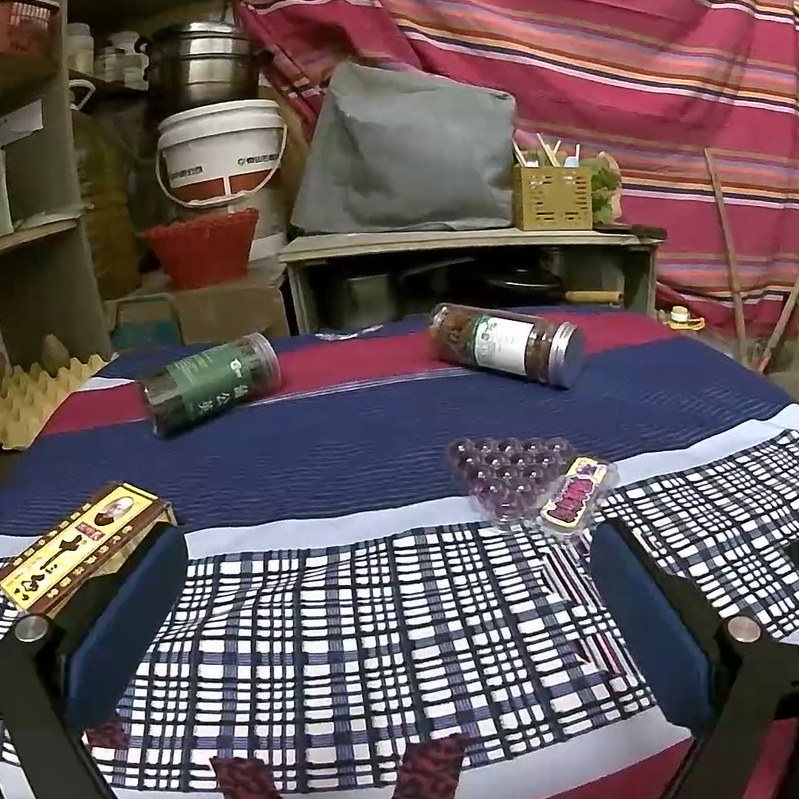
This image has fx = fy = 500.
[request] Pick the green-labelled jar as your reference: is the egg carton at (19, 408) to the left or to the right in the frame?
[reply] left
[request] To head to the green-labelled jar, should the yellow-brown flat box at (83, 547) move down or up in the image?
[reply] up
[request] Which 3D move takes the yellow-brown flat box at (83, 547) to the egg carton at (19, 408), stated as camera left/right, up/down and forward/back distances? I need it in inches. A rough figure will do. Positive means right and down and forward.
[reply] -16, -3, +15
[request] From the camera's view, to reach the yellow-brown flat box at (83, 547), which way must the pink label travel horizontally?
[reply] left
